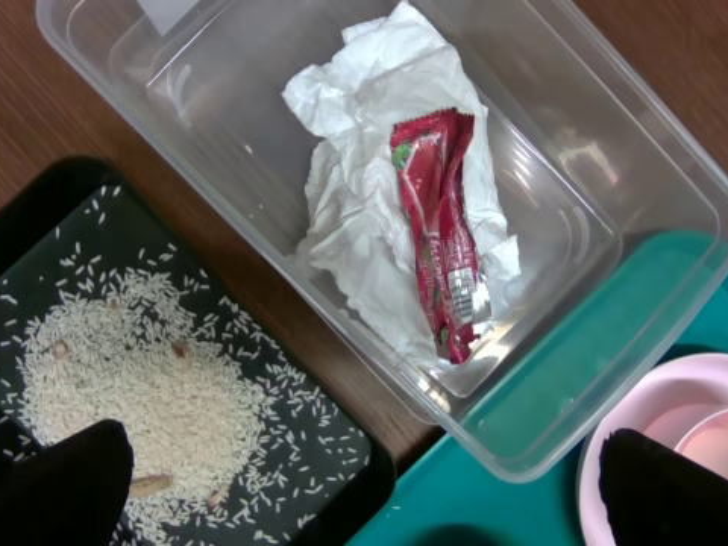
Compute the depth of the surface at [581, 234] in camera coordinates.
0.339 meters
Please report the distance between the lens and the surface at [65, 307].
0.307 meters
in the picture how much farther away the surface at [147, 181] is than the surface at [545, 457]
0.083 meters
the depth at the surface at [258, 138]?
0.320 meters
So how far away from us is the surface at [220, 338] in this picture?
0.316 meters
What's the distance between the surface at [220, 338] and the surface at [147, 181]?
0.111 meters
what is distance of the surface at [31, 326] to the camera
0.305 meters
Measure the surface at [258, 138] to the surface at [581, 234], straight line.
0.228 meters
